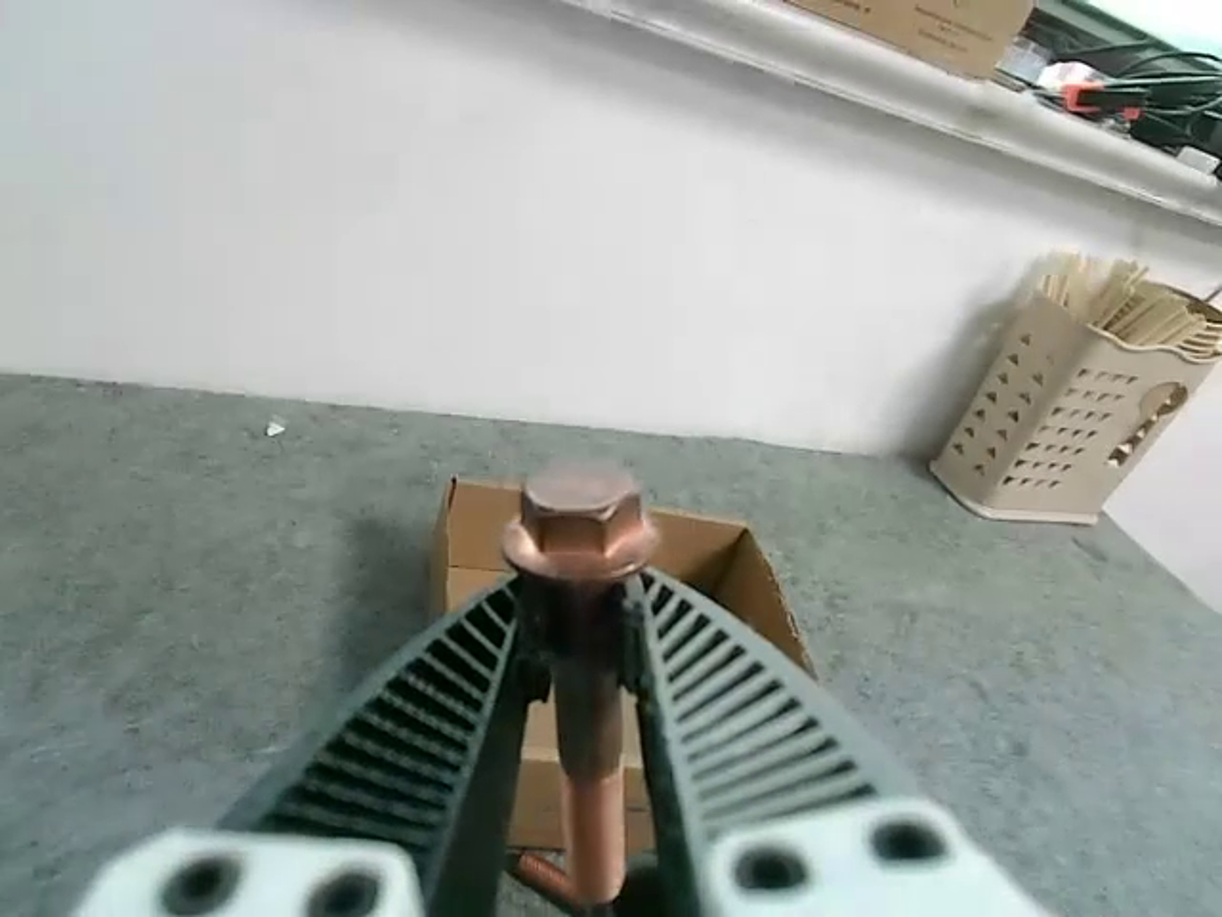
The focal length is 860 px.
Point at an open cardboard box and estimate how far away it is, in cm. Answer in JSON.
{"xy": [711, 558], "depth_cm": 44.1}
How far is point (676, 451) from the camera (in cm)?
58.3
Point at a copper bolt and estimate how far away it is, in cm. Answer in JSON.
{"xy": [577, 660], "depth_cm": 11.4}
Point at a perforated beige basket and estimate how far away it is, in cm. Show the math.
Pixel: (1091, 405)
Edges: (1013, 518), (1115, 340)
Span in the image = sqrt((1115 - 1013)^2 + (518 - 340)^2) = 205 px
True span ≈ 15.2 cm
Distance from the camera = focal length * true span / span in the image = 860 * 15.2 / 205 = 63.8 cm
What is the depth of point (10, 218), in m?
0.395
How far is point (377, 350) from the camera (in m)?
0.497
